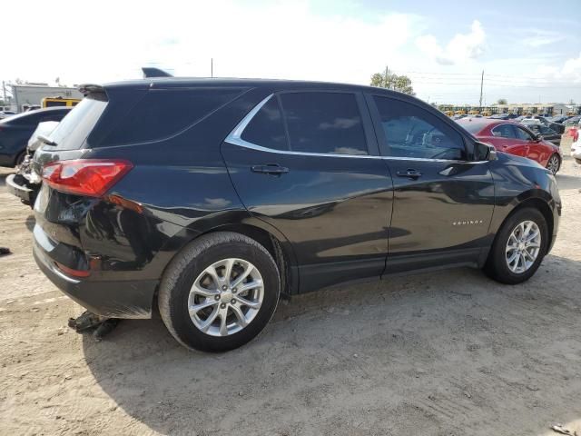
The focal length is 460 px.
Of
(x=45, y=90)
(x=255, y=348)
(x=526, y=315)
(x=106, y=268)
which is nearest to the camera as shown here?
(x=106, y=268)

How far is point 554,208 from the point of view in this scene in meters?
4.62

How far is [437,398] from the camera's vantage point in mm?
2717

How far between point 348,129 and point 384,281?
172 cm

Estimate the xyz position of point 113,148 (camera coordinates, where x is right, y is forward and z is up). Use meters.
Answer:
(-1.03, 2.70, 0.41)

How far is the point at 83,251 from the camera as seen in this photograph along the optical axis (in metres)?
2.68

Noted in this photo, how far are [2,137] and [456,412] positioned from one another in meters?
10.0

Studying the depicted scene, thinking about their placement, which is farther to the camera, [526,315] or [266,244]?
[526,315]

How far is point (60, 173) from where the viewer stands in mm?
2693

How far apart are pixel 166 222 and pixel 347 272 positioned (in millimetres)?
1457

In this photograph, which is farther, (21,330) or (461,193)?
(461,193)

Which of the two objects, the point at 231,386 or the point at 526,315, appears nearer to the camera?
the point at 231,386

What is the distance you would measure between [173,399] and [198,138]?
1570 mm

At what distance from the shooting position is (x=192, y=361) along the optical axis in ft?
9.94

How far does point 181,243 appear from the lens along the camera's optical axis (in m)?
2.80

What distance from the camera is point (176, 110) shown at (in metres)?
2.93

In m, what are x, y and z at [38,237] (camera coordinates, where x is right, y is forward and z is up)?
(-1.66, 3.04, -0.13)

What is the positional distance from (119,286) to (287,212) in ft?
3.78

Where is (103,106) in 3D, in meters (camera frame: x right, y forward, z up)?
(-1.16, 2.86, 0.69)

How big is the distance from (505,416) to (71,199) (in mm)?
2749

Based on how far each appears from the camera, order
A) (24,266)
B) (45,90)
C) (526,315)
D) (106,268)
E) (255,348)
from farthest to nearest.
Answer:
(45,90), (24,266), (526,315), (255,348), (106,268)

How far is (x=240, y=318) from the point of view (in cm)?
309

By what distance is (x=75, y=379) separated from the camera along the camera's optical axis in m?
2.78
